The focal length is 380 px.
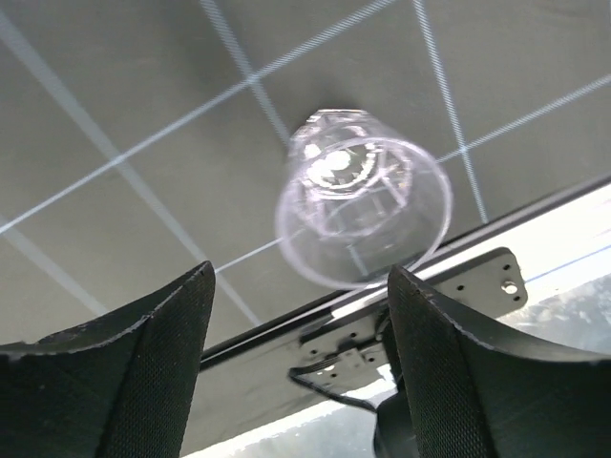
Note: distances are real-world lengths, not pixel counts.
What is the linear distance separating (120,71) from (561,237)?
344 mm

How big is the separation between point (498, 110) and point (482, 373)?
227 mm

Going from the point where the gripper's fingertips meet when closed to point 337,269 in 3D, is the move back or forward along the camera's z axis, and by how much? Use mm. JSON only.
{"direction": "forward", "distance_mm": 56}

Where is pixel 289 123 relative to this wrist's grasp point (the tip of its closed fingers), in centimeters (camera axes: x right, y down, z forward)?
(-0.8, -8.6, 9.4)

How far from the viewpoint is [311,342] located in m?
0.337

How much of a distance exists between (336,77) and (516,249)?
0.205 meters

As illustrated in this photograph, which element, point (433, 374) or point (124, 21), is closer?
point (433, 374)

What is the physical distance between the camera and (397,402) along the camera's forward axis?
0.785ft

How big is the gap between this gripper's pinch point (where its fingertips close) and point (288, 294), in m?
0.174

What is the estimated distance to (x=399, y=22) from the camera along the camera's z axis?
0.217m

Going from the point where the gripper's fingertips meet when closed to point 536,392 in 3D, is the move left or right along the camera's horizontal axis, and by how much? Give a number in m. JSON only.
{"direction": "right", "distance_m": 0.037}

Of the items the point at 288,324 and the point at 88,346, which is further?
the point at 288,324

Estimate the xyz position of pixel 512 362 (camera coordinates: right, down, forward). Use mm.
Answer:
(34, 22, 62)

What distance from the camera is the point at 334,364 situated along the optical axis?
354mm

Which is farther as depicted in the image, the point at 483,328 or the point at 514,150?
the point at 514,150

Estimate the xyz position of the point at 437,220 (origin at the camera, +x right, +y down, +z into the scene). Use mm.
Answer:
(70, -4, 200)

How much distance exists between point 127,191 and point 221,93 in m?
0.097

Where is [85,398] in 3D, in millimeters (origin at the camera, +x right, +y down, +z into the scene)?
(-38, 29, 63)

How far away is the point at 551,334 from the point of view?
36.0 cm

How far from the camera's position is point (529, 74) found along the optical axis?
238 mm

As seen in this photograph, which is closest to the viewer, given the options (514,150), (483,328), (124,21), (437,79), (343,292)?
(483,328)

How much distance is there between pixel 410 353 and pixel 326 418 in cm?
33.1

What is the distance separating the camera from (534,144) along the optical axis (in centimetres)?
26.3

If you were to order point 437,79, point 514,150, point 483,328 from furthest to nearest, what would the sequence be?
1. point 514,150
2. point 437,79
3. point 483,328

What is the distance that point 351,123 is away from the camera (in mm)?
226

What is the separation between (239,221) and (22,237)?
15.9 cm

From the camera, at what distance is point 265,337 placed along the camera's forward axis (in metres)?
0.343
